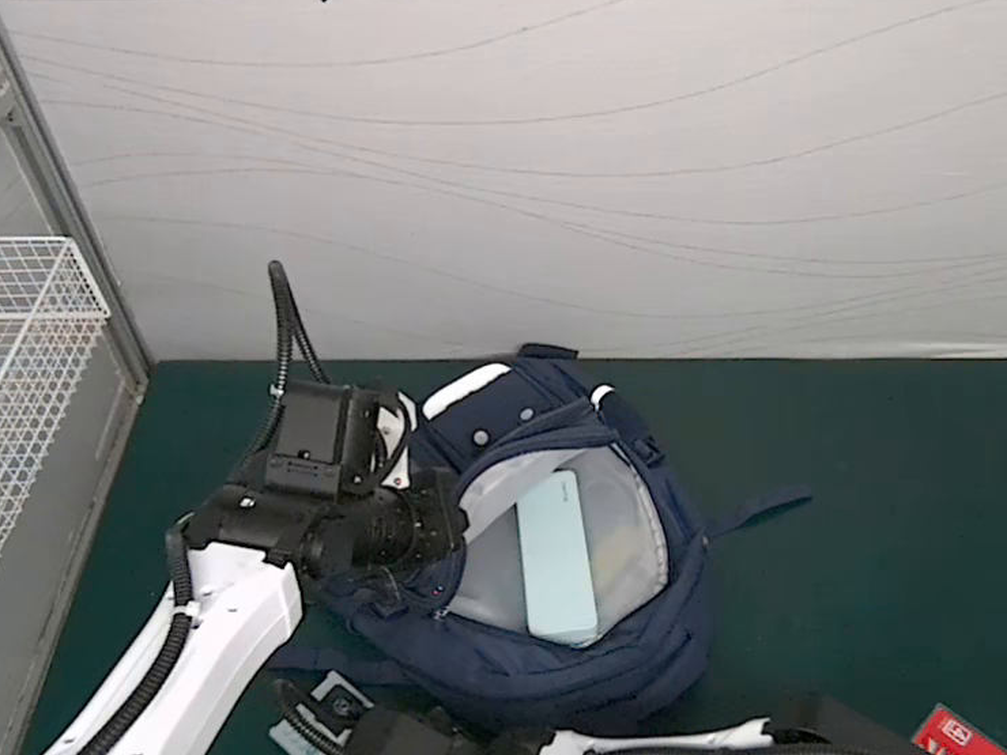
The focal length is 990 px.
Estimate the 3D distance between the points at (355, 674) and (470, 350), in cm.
46.6
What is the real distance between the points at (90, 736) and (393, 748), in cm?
26.1
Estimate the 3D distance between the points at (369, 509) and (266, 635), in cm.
16.2
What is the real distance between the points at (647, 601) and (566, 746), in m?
0.30
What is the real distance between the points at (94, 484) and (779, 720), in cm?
94.1
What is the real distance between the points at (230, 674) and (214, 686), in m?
0.02
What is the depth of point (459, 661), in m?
0.89
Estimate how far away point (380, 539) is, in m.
0.70
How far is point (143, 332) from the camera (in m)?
1.23
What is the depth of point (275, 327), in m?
0.65
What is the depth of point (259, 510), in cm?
58.8
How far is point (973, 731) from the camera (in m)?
0.93
